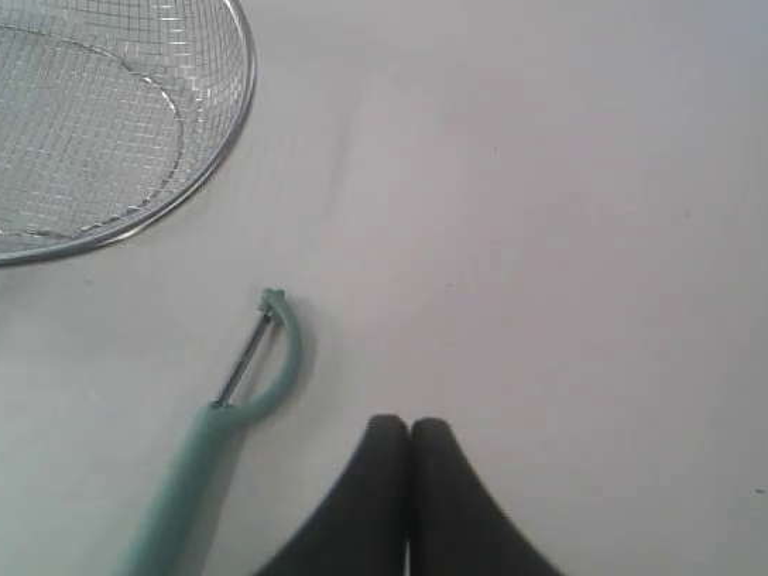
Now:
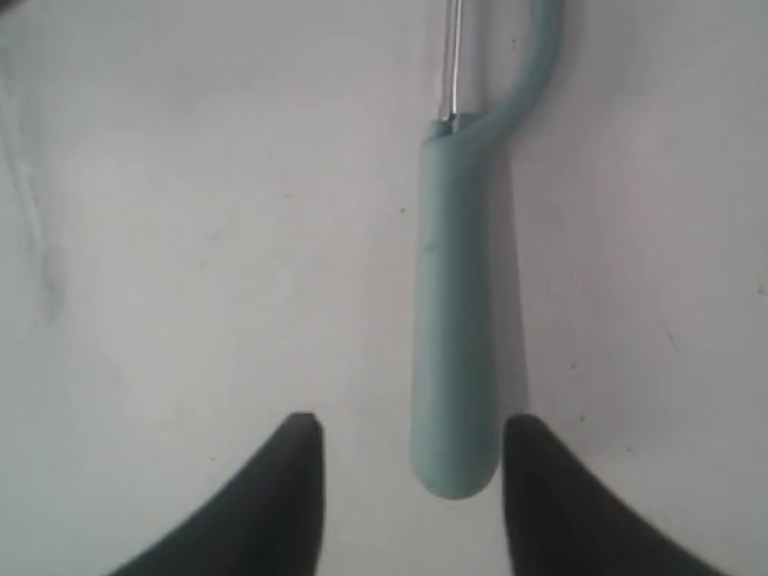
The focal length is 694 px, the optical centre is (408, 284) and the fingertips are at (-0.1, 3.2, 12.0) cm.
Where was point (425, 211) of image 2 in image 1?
[184, 443]
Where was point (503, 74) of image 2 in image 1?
[260, 390]
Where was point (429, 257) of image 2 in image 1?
[173, 467]
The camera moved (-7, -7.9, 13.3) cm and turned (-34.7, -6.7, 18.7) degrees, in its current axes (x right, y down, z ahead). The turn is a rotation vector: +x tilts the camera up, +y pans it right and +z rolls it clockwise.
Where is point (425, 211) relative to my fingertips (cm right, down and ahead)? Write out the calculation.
In image 1: (184, 443)
Lens distortion: small
Without the rotation = (184, 443) rotated by (34.7, 6.7, -18.7) degrees = (260, 68)
Disparity in x = 260 - 425 = -165 px
Pixels from centre = 260 - 408 = -148 px
Depth = (focal length * move right - pixels from centre * move ahead) / disparity = (694 * (-7) - (-148) * 13.3) / (-165) = (-4858 - (-1968.4)) / (-165) = -2889.6 / (-165) = 17.5 cm
Right of the camera = (x - centre x) * depth / focal length = (425 - 408) * 17.5 / 694 = 0.4 cm
Down from the camera = (y - centre y) * depth / focal length = (211 - 284) * 17.5 / 694 = -1.8 cm
Offset = (right, down, depth) - fingertips = (0.4, -1.8, 17.5) - (-0.1, 3.2, 12.0) = (0.5, -5.0, 5.5) cm
Between the fingers? no
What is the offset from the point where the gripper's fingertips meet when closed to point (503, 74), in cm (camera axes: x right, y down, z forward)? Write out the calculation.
In image 1: (260, 390)
Lens distortion: small
Without the rotation = (260, 390) rotated by (34.7, 6.7, -18.7) degrees = (307, -11)
Disparity in x = 307 - 503 = -196 px
Pixels from centre = 307 - 408 = -101 px
Depth = (focal length * move right - pixels from centre * move ahead) / disparity = (694 * (-7) - (-101) * 13.3) / (-196) = (-4858 - (-1343.3)) / (-196) = -3514.7 / (-196) = 17.9 cm
Right of the camera = (x - centre x) * depth / focal length = (503 - 408) * 17.9 / 694 = 2.5 cm
Down from the camera = (y - centre y) * depth / focal length = (74 - 284) * 17.9 / 694 = -5.4 cm
Offset = (right, down, depth) - fingertips = (2.5, -5.4, 17.9) - (-0.1, 3.2, 12.0) = (2.6, -8.6, 5.9) cm
Between the fingers? no
